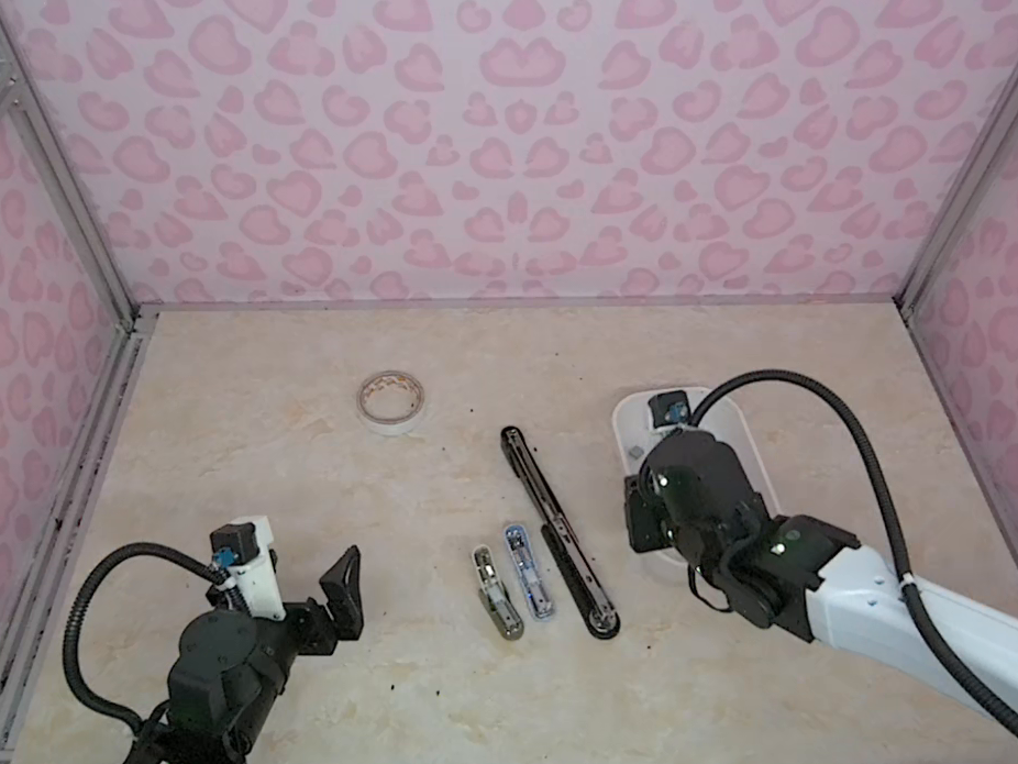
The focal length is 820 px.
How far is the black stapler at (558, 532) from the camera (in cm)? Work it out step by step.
Opposite edges: (504, 426), (611, 639)
Real size ~ 28.8 cm
Apparent size = sqrt((611 - 504)**2 + (639 - 426)**2) = 238 px
Depth = focal length * real size / apparent size = 820 * 28.8 / 238 = 99.2 cm
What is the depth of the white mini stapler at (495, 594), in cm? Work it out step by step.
Opposite edges: (472, 549), (518, 640)
Real size ~ 11.3 cm
Apparent size = sqrt((518 - 472)**2 + (640 - 549)**2) = 102 px
Depth = focal length * real size / apparent size = 820 * 11.3 / 102 = 90.8 cm
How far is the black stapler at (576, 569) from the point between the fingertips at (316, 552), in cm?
30.0
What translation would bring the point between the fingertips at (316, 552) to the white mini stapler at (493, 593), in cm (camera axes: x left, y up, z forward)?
-17.9, -6.6, 9.6
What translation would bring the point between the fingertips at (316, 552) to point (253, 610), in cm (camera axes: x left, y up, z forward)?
3.9, -3.3, -8.9
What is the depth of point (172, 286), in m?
1.250
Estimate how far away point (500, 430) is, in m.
1.065
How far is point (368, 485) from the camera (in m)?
1.041
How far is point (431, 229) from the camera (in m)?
1.166
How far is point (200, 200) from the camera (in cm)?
112.6
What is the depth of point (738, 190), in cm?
112.4
